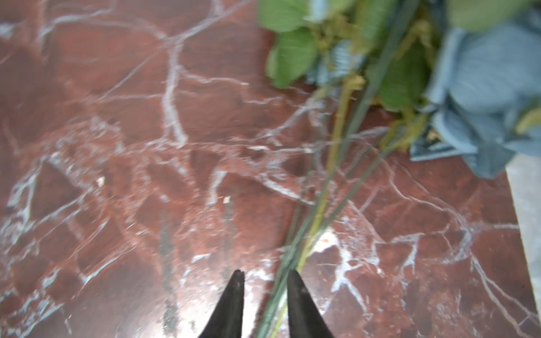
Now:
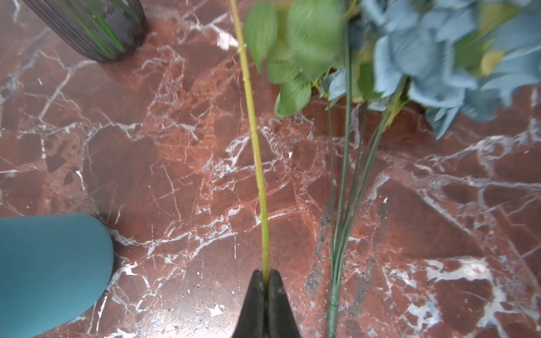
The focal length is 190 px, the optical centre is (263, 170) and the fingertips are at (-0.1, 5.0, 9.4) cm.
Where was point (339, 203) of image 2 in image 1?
[176, 221]
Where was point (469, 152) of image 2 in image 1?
[302, 115]
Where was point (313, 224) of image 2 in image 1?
[154, 256]
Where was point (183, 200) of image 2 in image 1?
out of view
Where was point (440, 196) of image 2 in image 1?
[280, 175]
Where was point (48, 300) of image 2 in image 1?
out of view
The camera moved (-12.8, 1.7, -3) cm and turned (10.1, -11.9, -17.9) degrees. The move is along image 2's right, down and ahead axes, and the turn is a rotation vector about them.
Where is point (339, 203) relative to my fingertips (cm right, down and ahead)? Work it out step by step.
Match in image 1: (176, 221)
Lens distortion: small
With the camera's turn undone = (176, 221) rotated by (-10.1, 11.9, 17.9) degrees = (201, 230)
Disparity in x = 201 - 339 = -138 px
Pixels from centre = 201 - 263 = -62 px
Depth = (focal length × move right - pixels from centre × move ahead) / disparity = (190 × (-12.8) - (-62) × (-3)) / (-138) = (-2432 - 186) / (-138) = -2618 / (-138) = 19.0 cm
Right of the camera ≈ 7.6 cm
Down from the camera ≈ 3.1 cm
From the fingertips = (right, down, depth) - fingertips = (7.6, 3.1, 19.0) - (-0.1, 5.0, 9.4) = (7.7, -1.9, 9.6) cm
Between the fingers? no
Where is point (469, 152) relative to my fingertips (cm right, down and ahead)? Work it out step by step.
Match in image 1: (302, 115)
Lens distortion: small
With the camera's turn undone = (302, 115) rotated by (-10.1, 11.9, 17.9) degrees = (354, 168)
Disparity in x = 354 - 469 = -115 px
Pixels from centre = 354 - 263 = 91 px
Depth = (focal length × move right - pixels from centre × move ahead) / disparity = (190 × (-12.8) - 91 × (-3)) / (-115) = (-2432 - (-273)) / (-115) = -2159 / (-115) = 18.8 cm
Right of the camera ≈ 20.5 cm
Down from the camera ≈ -1.6 cm
From the fingertips = (right, down, depth) - fingertips = (20.5, -1.6, 18.8) - (-0.1, 5.0, 9.4) = (20.6, -6.6, 9.4) cm
Between the fingers? no
